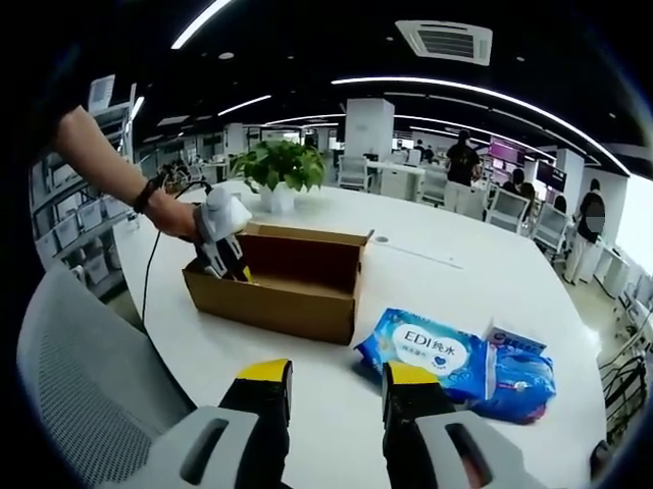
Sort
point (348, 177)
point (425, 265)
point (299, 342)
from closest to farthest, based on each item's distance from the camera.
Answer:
point (299, 342) < point (425, 265) < point (348, 177)

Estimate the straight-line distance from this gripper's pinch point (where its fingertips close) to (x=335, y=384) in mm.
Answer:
157

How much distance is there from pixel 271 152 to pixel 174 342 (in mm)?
662

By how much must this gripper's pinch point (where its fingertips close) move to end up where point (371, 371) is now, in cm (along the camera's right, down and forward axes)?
(3.7, 9.3, 13.6)

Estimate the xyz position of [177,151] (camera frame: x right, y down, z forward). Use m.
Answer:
(-4.135, -2.890, 3.911)

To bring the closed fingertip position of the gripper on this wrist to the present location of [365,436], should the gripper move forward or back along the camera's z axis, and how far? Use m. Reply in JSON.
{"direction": "forward", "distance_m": 0.054}

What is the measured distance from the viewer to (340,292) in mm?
411

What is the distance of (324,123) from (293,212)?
207.66 inches

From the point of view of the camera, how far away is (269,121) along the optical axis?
4739 millimetres

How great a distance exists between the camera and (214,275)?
307 mm

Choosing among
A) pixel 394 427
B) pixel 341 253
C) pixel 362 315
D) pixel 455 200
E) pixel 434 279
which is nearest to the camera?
pixel 394 427

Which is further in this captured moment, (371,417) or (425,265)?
(425,265)

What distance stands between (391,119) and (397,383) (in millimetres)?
6058

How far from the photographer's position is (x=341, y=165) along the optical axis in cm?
326.1

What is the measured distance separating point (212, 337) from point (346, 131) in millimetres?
5698

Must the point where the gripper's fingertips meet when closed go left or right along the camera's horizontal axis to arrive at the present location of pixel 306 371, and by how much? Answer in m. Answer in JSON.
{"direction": "left", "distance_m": 0.051}

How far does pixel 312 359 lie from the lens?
0.280 meters

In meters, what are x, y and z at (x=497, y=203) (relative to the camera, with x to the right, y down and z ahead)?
(1.874, -0.688, 1.933)

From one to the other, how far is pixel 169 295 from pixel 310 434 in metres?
0.397

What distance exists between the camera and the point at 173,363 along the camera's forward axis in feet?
0.768

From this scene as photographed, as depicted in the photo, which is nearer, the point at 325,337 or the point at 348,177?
the point at 325,337

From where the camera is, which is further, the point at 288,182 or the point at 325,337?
the point at 288,182

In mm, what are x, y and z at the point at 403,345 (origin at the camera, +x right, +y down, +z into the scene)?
(88, 110, 259)

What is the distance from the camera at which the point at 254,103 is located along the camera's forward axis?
13.835 feet

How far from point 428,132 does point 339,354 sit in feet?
20.409

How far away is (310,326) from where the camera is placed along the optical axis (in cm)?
29.8

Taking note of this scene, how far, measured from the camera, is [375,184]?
3.423 m
